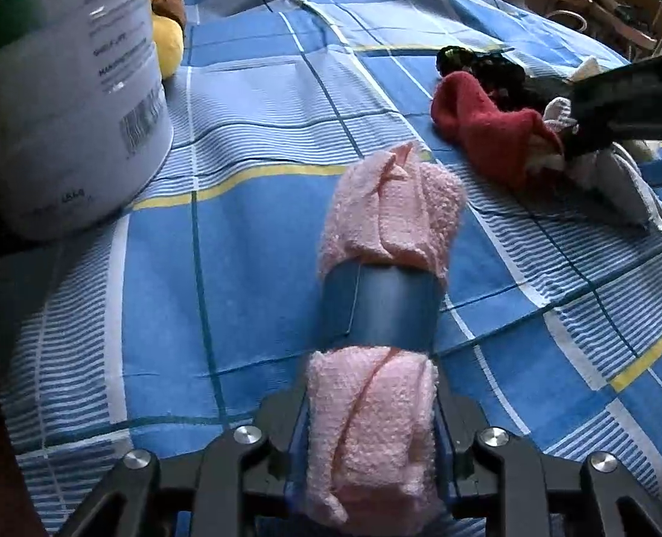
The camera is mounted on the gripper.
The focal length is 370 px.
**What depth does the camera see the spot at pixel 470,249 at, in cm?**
Looks like 16.4 cm.

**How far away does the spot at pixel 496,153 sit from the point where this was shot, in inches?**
Roughly 7.3 in from the viewpoint.

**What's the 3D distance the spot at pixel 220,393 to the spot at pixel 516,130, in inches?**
About 7.5 in.

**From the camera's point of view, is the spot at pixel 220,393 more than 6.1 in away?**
Nope.

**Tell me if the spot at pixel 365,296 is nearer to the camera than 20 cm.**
Yep.

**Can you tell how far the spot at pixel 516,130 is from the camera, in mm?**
I'd estimate 173 mm.

